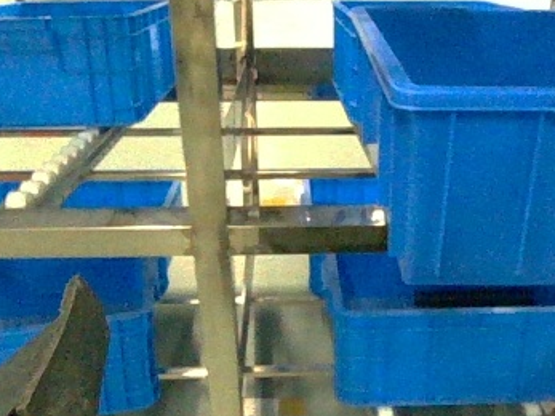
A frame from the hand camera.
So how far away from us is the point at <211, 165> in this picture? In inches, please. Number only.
24.8

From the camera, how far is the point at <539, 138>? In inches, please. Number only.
18.5

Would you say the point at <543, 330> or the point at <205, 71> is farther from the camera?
point at <543, 330>

